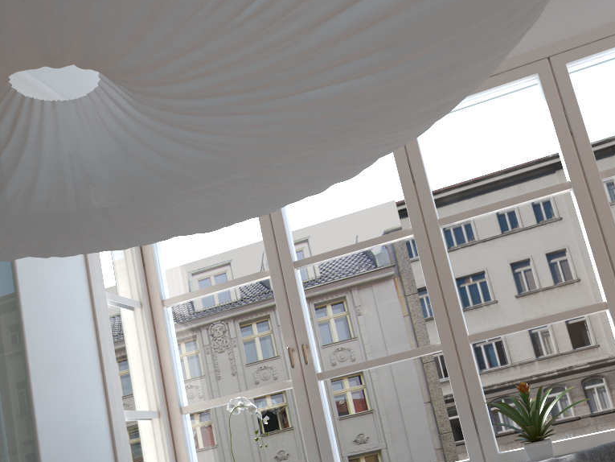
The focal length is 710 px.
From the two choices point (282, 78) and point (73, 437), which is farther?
point (73, 437)

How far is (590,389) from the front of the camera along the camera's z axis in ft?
171

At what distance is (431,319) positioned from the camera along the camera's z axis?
194 feet

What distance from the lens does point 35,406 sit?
2445mm

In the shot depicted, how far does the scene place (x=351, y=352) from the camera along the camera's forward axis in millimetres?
60359

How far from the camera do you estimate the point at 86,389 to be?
276 centimetres

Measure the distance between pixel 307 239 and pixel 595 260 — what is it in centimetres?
6037

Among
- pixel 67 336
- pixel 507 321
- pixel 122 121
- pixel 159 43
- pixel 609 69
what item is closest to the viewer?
pixel 159 43

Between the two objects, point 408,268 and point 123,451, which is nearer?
point 123,451

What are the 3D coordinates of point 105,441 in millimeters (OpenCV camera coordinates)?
(-803, 833, 2766)

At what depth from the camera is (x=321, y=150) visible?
3.60ft

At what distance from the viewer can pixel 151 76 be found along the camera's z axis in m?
0.84

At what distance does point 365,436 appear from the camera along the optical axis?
191ft

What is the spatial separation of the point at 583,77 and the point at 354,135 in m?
27.2

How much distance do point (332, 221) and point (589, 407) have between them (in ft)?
85.1

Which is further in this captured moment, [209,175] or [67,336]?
[67,336]

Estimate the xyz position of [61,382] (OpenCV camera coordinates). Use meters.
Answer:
(-0.92, 0.56, 2.63)

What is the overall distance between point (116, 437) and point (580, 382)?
55256mm

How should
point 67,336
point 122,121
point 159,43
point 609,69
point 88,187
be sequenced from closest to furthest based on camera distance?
1. point 159,43
2. point 122,121
3. point 88,187
4. point 67,336
5. point 609,69

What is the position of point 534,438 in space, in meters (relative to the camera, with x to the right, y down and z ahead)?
(0.86, 0.78, 2.61)

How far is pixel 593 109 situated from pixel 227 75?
27274 mm

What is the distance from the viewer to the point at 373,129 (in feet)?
3.60

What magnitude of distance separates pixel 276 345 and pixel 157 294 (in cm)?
6010
